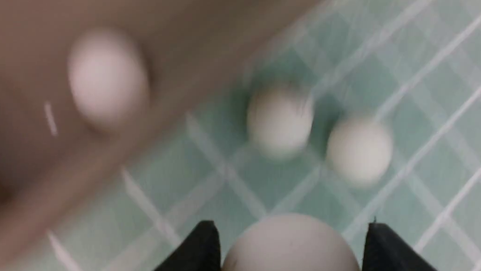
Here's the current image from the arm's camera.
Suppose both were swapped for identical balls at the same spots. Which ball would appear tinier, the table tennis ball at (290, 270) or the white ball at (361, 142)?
the white ball
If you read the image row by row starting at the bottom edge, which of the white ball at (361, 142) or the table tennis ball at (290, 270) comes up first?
the table tennis ball
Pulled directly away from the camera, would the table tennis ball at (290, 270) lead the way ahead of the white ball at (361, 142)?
no
